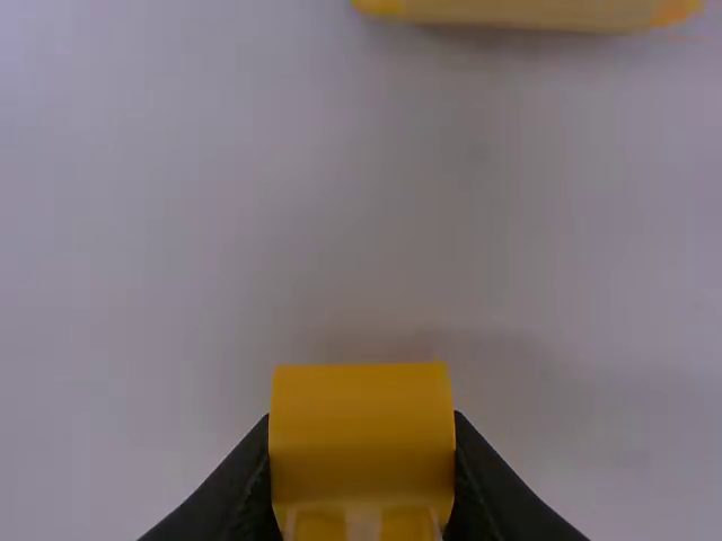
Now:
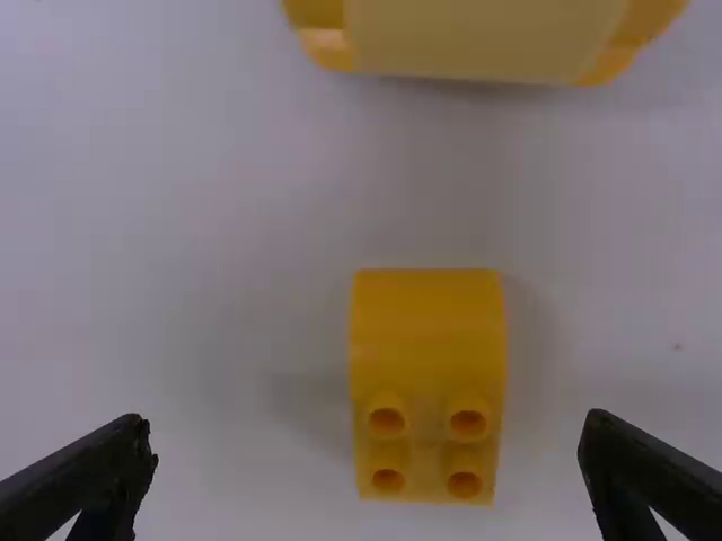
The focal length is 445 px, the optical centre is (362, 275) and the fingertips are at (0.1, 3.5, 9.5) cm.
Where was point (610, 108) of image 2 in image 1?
[665, 60]
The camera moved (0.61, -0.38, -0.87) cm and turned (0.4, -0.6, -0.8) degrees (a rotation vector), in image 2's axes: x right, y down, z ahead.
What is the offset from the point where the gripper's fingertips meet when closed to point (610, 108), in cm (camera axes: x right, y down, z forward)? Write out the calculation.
Match in image 1: (665, 60)
Lens distortion: small
With the camera's turn undone = (665, 60) rotated by (-0.4, 0.6, 0.8) degrees = (674, 67)
Parallax in x = 674 - 610 = 64 px
Pixels from centre = 674 - 362 = 312 px
Depth = (focal length * move right - pixels from centre * move ahead) / parallax = (445 * 0.61 - 312 * (-0.87)) / 64 = (271.45 - (-271.44)) / 64 = 542.89 / 64 = 8.5 cm
Right of the camera = (x - centre x) * depth / focal length = (610 - 362) * 8.5 / 445 = 4.7 cm
Down from the camera = (y - centre y) * depth / focal length = (108 - 275) * 8.5 / 445 = -3.2 cm
Offset = (right, down, depth) - fingertips = (4.7, -3.2, 8.5) - (0.1, 3.5, 9.5) = (4.6, -6.7, -1.0) cm
Is that point where the fingertips would close? no
